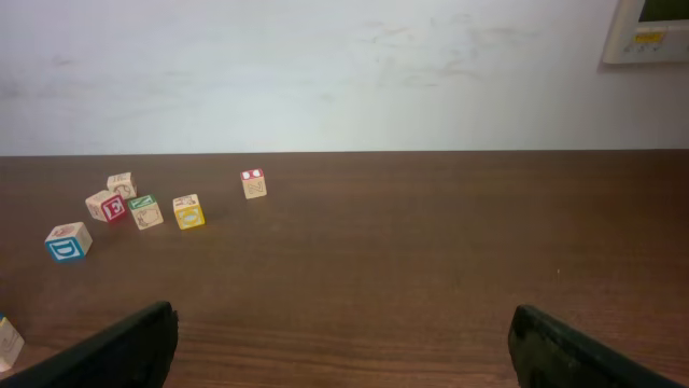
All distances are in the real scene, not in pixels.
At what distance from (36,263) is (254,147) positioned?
13.91 inches

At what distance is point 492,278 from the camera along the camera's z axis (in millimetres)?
342

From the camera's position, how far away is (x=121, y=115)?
63.0cm

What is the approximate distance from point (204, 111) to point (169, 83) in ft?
0.23

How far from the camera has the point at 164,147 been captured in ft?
2.16

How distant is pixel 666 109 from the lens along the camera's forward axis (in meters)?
0.56

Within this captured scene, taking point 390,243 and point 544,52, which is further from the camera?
point 544,52

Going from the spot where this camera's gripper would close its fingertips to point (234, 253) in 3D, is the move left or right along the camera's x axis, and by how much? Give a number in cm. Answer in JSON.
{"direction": "left", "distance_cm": 12.1}

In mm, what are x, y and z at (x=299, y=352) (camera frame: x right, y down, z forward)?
(-33, 129, 279)

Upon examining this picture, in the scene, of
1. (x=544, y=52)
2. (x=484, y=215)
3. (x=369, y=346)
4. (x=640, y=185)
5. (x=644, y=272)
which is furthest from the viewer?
(x=544, y=52)

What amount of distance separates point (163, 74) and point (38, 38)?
0.20 meters

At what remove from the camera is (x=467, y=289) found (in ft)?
1.08

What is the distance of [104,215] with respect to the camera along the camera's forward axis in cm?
45.7

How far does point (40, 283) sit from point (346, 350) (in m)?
0.33

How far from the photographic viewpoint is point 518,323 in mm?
91

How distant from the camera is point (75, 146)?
66.9cm

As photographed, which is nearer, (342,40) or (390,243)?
(390,243)

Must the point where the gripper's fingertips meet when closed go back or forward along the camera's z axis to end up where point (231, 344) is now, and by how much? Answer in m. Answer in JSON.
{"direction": "forward", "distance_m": 0.195}

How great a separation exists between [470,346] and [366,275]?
0.12m

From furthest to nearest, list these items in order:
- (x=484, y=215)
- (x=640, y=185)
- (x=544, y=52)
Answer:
(x=544, y=52), (x=640, y=185), (x=484, y=215)

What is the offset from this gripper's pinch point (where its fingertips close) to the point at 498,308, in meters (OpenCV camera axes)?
(0.140, 0.068, 0.213)

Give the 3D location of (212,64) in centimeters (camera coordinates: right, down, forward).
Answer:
(-21.1, -21.1, 57.1)

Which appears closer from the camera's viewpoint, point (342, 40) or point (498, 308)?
point (498, 308)

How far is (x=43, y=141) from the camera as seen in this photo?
0.67 meters

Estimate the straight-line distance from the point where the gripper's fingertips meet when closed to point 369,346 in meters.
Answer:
0.21

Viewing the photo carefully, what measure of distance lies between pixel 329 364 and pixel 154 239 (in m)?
0.28

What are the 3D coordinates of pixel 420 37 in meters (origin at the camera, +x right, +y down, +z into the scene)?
(0.120, -0.236, 0.529)
